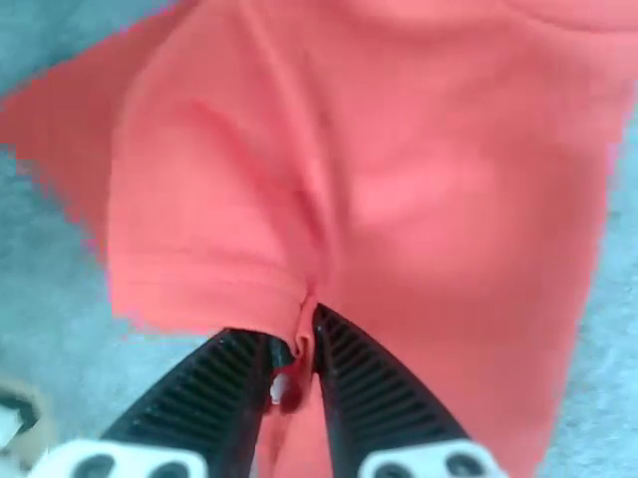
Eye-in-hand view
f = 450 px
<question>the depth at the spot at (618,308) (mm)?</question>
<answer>About 197 mm from the camera.</answer>
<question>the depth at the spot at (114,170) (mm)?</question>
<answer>About 158 mm from the camera.</answer>
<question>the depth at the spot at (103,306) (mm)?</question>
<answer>About 199 mm from the camera.</answer>
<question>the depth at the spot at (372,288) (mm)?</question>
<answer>About 183 mm from the camera.</answer>
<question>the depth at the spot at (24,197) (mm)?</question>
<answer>About 177 mm from the camera.</answer>
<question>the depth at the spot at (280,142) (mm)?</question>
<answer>About 155 mm from the camera.</answer>
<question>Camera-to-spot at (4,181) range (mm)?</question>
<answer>It's 174 mm away.</answer>
